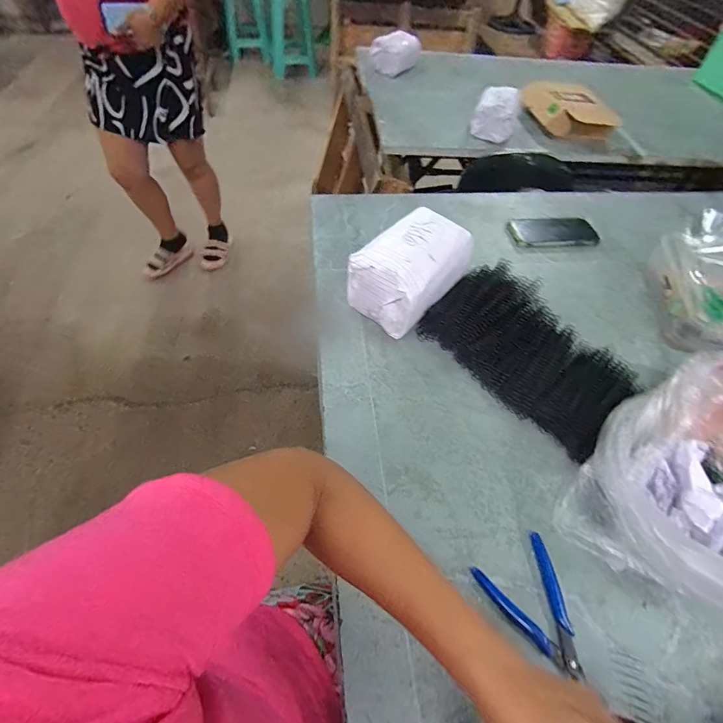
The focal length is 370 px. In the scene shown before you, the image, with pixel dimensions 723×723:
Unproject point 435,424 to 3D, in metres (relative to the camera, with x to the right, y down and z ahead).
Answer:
(0.097, 0.083, 0.488)

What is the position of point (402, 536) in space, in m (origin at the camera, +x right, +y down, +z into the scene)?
(0.031, 0.133, 0.284)

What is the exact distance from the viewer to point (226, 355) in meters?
1.615

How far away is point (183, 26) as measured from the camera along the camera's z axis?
3.959 ft

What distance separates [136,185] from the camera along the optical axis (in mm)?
1641

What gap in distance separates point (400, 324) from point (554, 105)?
1255 millimetres

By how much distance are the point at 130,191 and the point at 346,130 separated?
114.7 cm

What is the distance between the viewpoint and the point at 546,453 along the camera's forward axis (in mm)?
471

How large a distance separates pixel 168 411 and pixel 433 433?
1.224 m

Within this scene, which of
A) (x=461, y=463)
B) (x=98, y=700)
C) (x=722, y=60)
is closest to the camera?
(x=98, y=700)

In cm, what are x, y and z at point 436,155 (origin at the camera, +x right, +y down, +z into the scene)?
(27.3, -74.9, 135.3)

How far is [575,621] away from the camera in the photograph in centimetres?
37.3

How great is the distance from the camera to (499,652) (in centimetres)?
24.9

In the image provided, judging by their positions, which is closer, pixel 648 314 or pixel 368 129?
pixel 648 314

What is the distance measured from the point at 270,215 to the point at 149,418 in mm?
1327

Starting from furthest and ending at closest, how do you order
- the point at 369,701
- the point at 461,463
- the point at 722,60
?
the point at 722,60
the point at 461,463
the point at 369,701

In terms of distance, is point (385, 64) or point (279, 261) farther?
point (279, 261)

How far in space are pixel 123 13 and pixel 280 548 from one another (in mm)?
1599

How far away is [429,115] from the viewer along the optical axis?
145.9 centimetres

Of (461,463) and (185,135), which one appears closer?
(461,463)

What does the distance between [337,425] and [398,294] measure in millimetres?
191

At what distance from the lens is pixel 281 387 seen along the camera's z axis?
60.50 inches

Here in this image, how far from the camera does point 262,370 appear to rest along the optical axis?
1.593m
